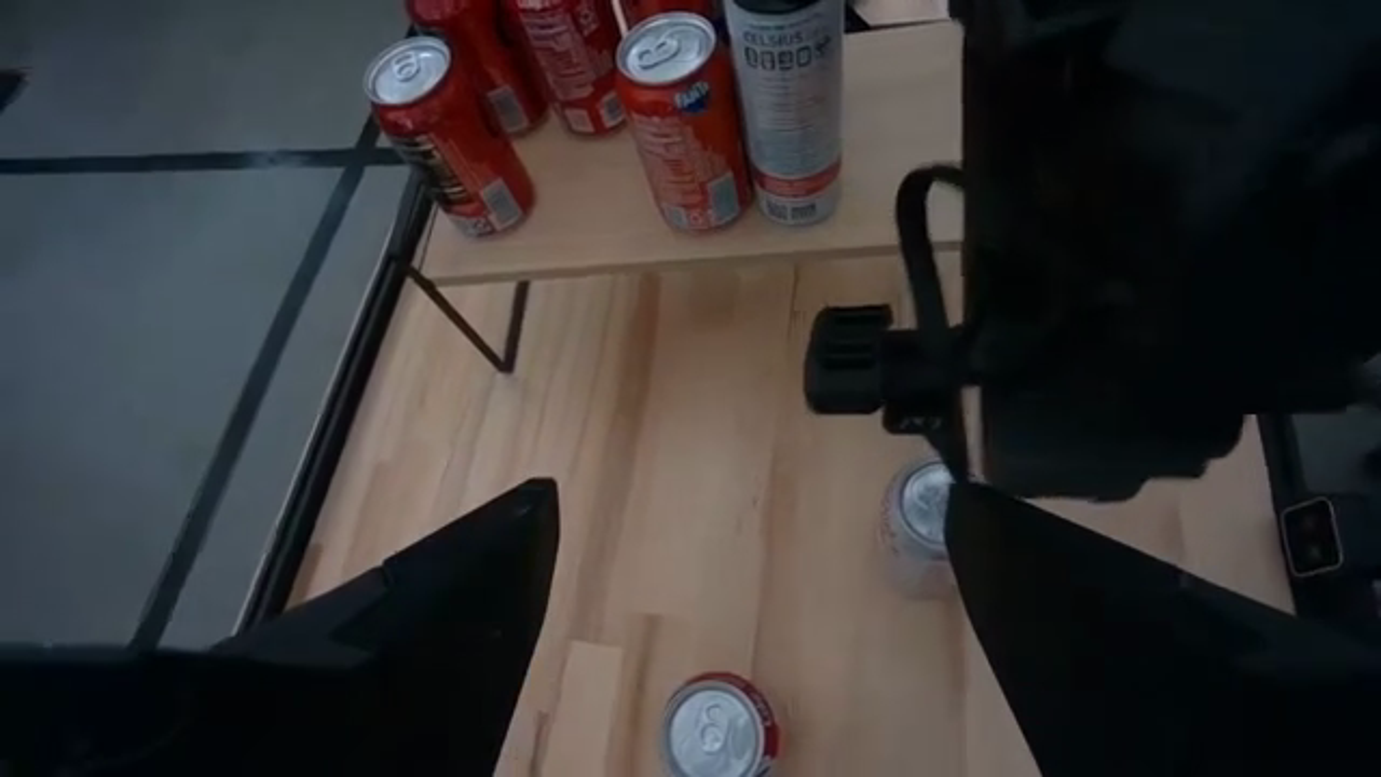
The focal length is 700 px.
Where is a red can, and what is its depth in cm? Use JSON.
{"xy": [557, 42], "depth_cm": 44.6}
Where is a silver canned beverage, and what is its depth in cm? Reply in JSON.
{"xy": [918, 493], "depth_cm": 38.9}
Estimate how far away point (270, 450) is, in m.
1.661
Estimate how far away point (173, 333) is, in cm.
187.8
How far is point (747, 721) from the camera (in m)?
0.354
